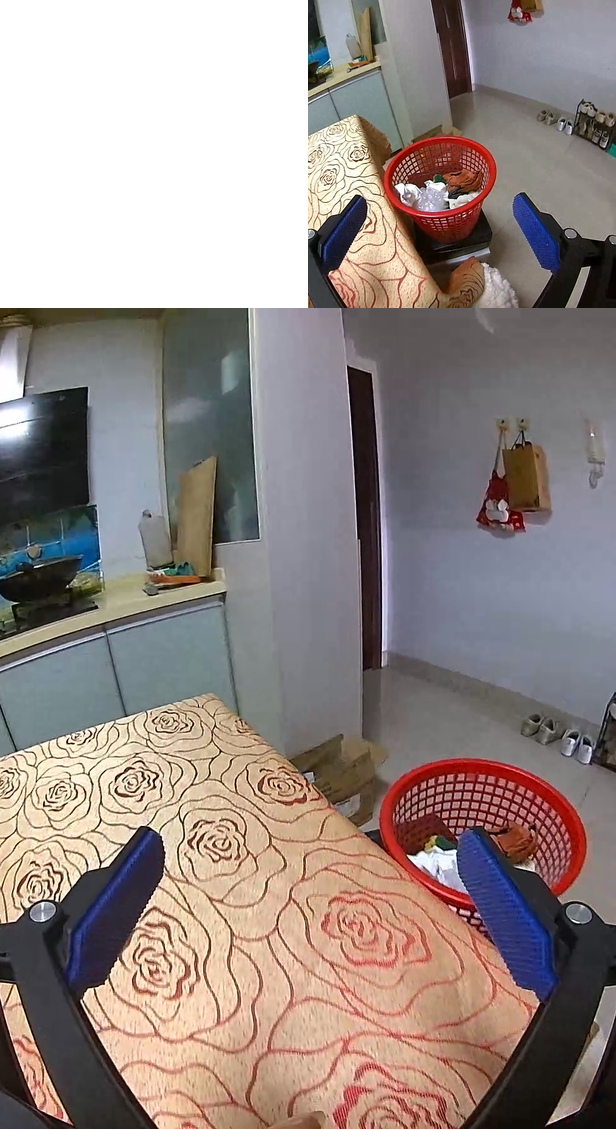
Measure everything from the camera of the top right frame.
### Camera-to-spot at (340, 275) range? (Unit: centimeters) Reply in plain English.
About 16.0 centimeters.

### Between the spot at (419, 130) and the spot at (477, 138), what's the distance? (Unit: centimeters) Reply in plain English.
Close to 56.3 centimeters.

### which one is more distant the spot at (415, 114) or the spot at (446, 35)
Reply in plain English.
The spot at (446, 35) is deeper.

### Roughly how far is the spot at (446, 35) from the spot at (590, 201) in the actual scene? (Unit: centimeters) Reply in plain English.
Just about 218.2 centimeters.

### Camera-to-spot at (590, 201) range? (Unit: centimeters) Reply in plain English.
Roughly 91.8 centimeters.

### If you measured from the camera, would the spot at (493, 105) or the spot at (419, 130) be closer? Reply in plain English.
The nearer one is the spot at (419, 130).

### Is distance camera to the spot at (477, 138) smaller than 70 centimeters?
no

